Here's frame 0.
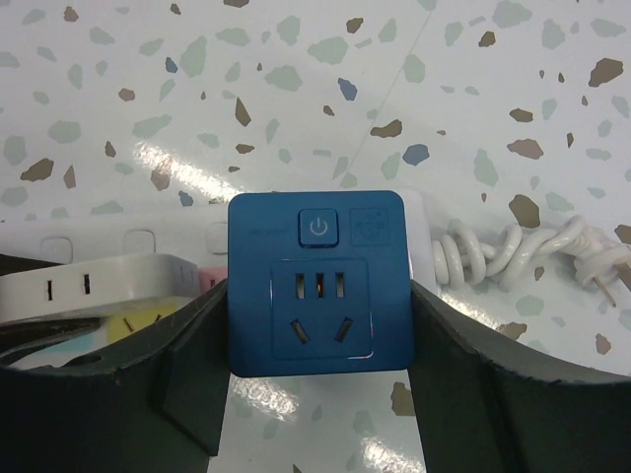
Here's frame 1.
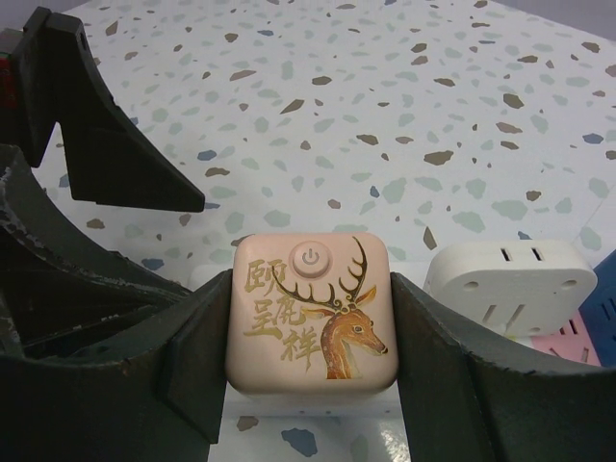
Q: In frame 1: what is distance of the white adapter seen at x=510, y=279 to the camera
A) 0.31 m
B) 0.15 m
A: B
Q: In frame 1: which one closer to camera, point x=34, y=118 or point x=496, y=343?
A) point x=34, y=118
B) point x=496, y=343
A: B
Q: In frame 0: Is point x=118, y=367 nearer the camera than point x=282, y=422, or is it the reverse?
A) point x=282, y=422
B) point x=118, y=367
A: B
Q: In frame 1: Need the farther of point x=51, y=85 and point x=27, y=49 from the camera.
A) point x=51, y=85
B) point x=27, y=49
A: A
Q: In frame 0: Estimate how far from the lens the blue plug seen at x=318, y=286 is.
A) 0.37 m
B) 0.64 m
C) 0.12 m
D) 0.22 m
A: C
